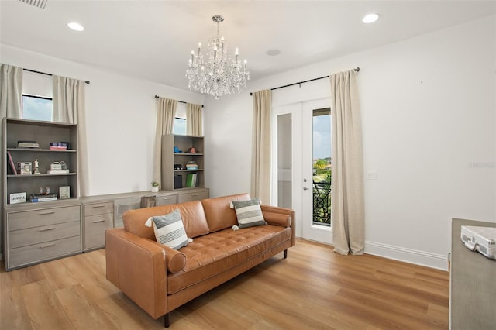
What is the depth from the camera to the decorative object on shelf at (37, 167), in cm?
358.4
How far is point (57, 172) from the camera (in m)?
3.680
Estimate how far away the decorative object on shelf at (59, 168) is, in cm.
372.3
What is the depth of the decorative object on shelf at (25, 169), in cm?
343.2
